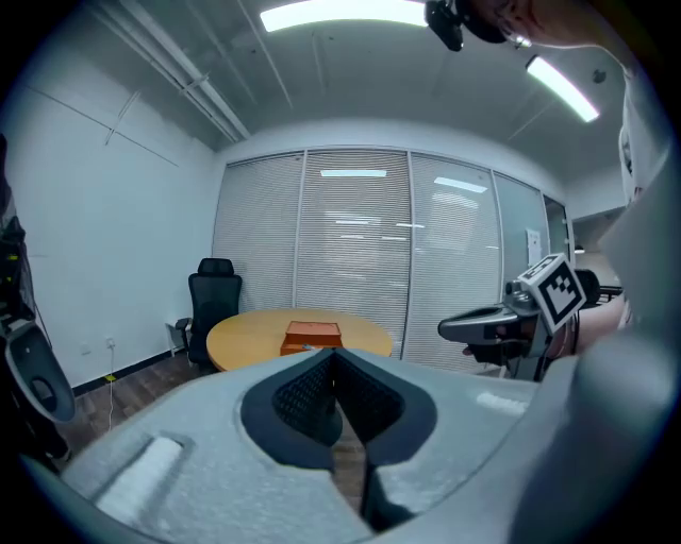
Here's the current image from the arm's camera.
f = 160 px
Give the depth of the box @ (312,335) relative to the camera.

0.68 m.

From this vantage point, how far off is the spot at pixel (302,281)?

1.53 m.

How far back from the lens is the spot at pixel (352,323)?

1.06 m.

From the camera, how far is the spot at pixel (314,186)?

1.52 m.

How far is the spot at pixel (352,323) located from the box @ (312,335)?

0.44 m.

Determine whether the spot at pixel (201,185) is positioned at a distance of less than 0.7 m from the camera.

No.

